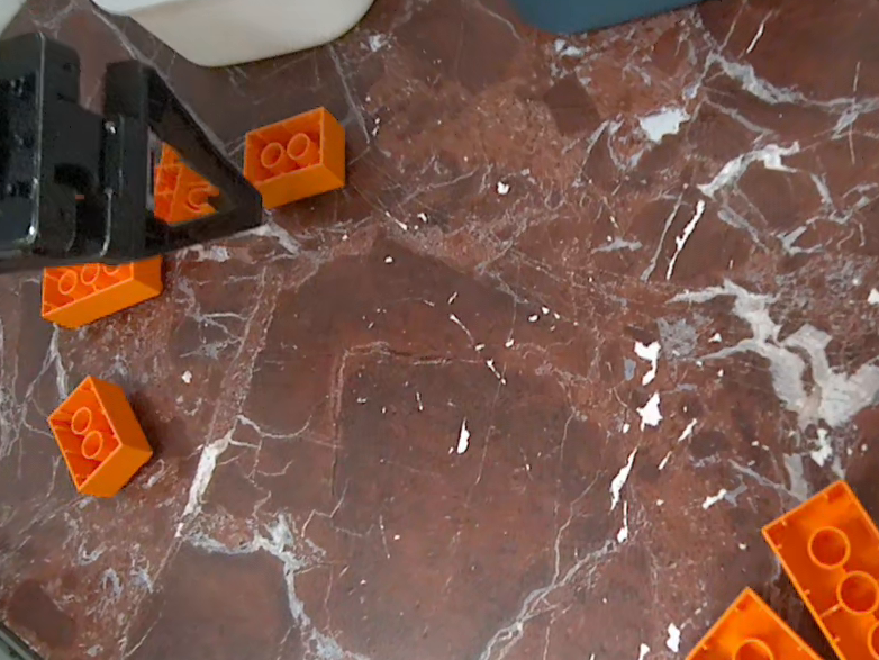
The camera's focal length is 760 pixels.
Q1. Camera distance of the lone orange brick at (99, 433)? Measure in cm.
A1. I'd say 37.8 cm.

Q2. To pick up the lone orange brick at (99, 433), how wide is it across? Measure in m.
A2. Roughly 0.043 m.

